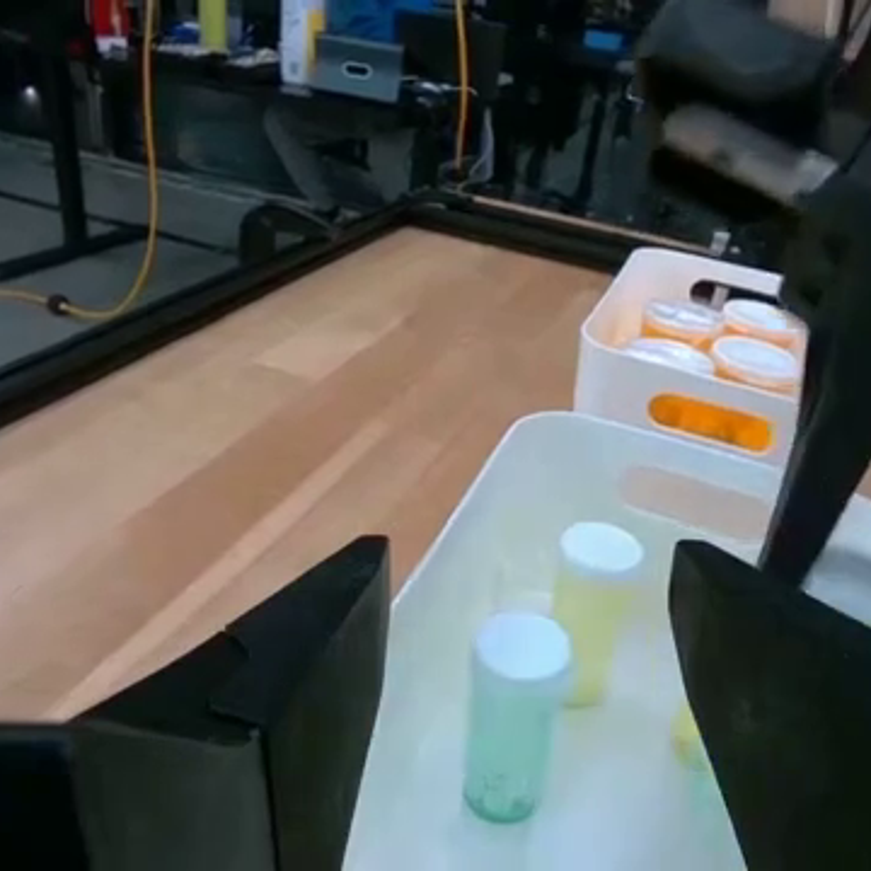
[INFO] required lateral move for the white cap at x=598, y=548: Right.
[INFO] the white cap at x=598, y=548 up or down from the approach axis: Down.
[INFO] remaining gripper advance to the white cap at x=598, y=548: 5.1 inches.
